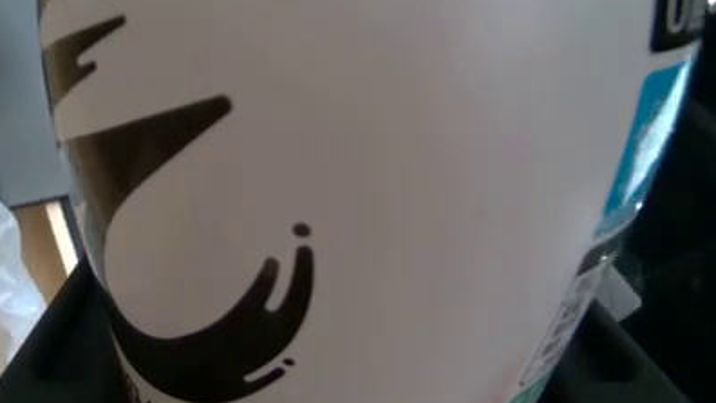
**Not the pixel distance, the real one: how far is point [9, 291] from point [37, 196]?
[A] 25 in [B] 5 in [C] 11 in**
[C]

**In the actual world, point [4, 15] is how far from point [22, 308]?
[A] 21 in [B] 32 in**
[A]

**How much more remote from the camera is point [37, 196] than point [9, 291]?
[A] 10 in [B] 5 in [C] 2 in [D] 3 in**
[A]

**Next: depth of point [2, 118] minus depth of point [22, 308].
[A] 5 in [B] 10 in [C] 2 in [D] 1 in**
[B]

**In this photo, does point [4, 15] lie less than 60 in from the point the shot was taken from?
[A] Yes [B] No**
[A]

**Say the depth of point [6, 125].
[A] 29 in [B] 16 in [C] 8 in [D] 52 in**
[A]

